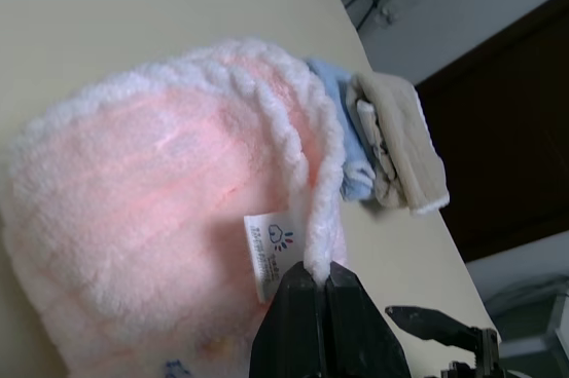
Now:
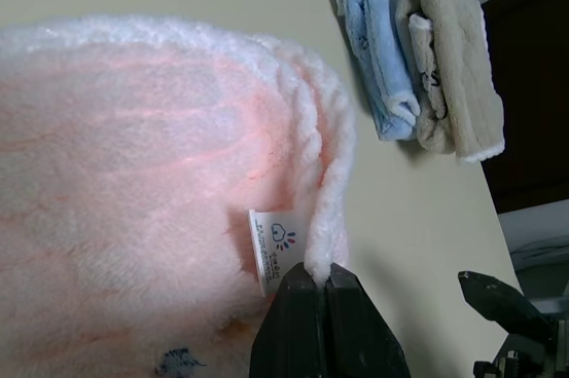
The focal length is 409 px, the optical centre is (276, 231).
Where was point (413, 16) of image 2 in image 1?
[359, 102]
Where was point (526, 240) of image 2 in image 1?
[506, 283]
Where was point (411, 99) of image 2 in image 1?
[365, 166]
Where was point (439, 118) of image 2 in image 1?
[391, 180]
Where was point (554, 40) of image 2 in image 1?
[498, 101]
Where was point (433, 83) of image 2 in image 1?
[382, 152]
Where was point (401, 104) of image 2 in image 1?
[358, 171]
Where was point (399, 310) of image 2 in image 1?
hidden
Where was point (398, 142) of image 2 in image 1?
[361, 202]
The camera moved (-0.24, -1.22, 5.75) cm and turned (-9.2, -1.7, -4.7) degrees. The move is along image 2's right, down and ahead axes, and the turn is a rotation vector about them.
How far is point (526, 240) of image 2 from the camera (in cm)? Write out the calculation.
In image 1: (506, 283)
Lens distortion: small
With the camera's turn undone = (506, 283) rotated by (9.2, 1.7, 4.7) degrees = (517, 237)
Parallax in x = 517 - 526 = -9 px, too small to triangulate
Estimated depth ≈ 176.3 cm
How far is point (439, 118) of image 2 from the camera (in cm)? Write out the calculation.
In image 1: (391, 180)
Lens distortion: small
With the camera's turn undone = (391, 180) rotated by (9.2, 1.7, 4.7) degrees = (415, 121)
Parallax in x = 415 - 439 = -24 px
Pixels from centre = 415 - 276 = 139 px
Depth = (focal length · move right - pixels from centre · move ahead) / parallax = (409 · (-0.24) - 139 · 5.75) / (-24) = (-98.16 - 799.25) / (-24) = -897.41 / (-24) = 37.4 cm
